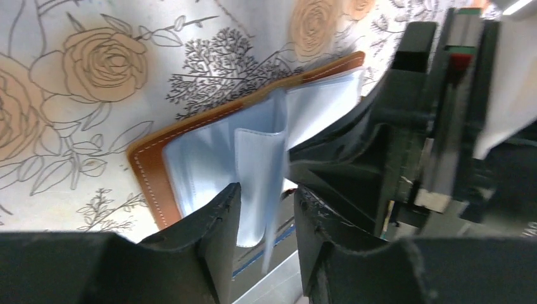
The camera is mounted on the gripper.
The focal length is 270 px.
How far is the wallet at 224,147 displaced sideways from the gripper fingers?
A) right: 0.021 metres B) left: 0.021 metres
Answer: B
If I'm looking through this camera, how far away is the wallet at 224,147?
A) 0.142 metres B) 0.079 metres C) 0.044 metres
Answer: A
